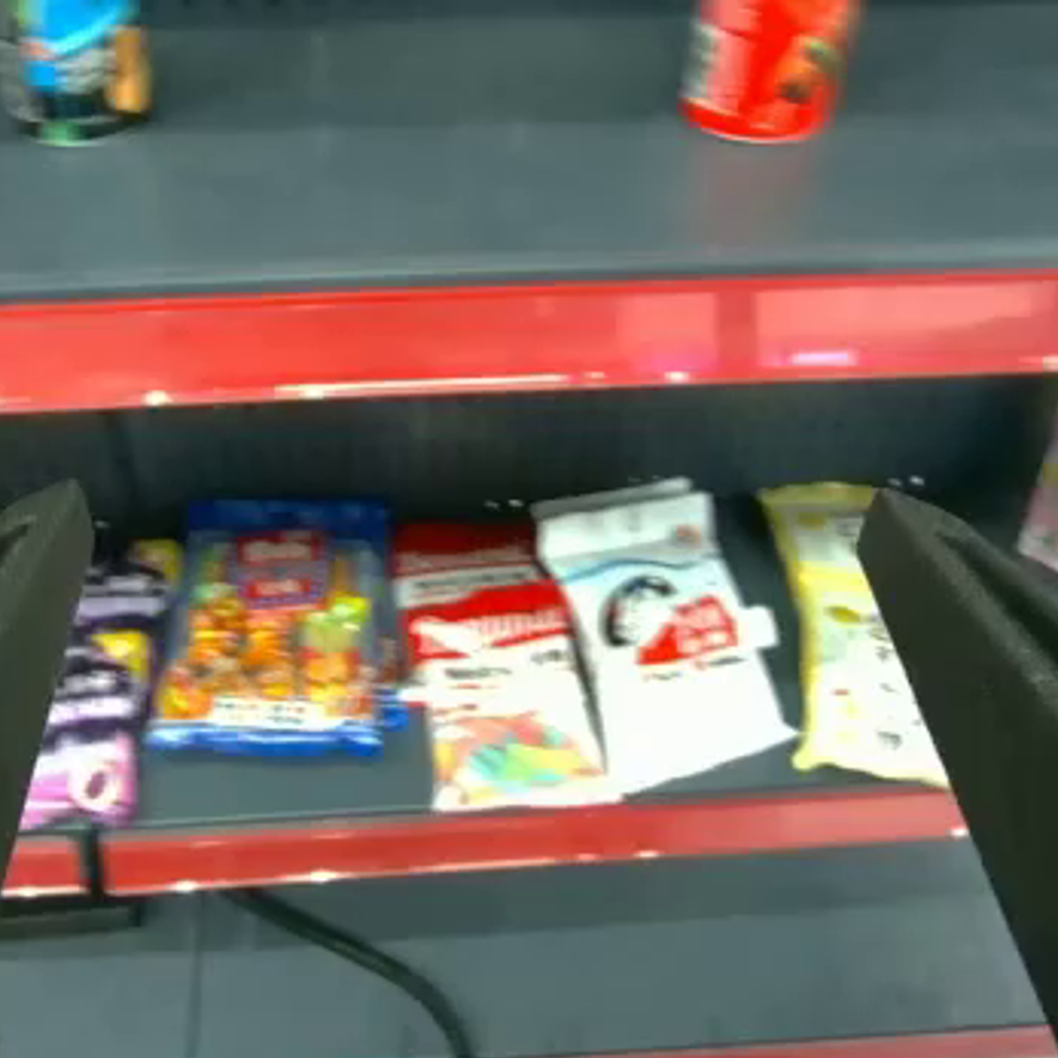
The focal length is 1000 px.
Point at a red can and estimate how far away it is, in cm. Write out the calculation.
Location: (736, 102)
Edges: (690, 71), (839, 71)
Apparent size = 839 − 690 = 149 px
Physical size ≈ 6.6 cm
Distance = focal length × physical size / apparent size = 1000 × 6.6 / 149 = 44.3 cm
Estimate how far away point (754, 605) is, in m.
0.800
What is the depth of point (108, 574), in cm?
80.2
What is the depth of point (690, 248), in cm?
39.2
